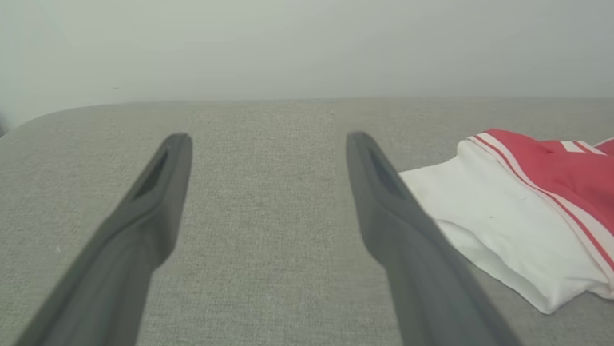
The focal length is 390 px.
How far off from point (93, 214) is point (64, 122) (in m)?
0.217

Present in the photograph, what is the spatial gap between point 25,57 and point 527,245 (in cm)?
79.9

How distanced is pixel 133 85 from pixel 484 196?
61.3 cm

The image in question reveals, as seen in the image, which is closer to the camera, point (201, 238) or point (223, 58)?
point (201, 238)

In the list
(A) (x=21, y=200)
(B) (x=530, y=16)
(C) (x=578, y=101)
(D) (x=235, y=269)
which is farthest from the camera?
(B) (x=530, y=16)

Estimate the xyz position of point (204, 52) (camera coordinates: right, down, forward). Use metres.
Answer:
(-0.176, -0.206, 0.639)

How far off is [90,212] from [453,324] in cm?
30.9

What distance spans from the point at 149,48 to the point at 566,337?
0.656 meters

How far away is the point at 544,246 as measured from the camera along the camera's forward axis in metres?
0.257

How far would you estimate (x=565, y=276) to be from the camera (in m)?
0.242

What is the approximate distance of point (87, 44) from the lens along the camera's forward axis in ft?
2.084

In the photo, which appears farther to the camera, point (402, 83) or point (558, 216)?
point (402, 83)

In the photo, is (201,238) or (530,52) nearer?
(201,238)

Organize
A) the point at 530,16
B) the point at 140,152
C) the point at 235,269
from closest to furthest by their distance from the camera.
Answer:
the point at 235,269, the point at 140,152, the point at 530,16

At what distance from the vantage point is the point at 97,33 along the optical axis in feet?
2.041

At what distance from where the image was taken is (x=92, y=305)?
64 millimetres

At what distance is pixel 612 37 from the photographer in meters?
0.607

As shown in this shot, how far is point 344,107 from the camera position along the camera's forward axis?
45.5cm

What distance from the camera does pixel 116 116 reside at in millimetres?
457

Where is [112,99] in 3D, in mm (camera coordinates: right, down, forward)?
(-366, -136, 701)

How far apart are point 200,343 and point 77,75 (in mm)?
637

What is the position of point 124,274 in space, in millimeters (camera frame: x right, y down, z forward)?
(-32, 18, 70)

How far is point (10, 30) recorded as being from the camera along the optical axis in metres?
0.620
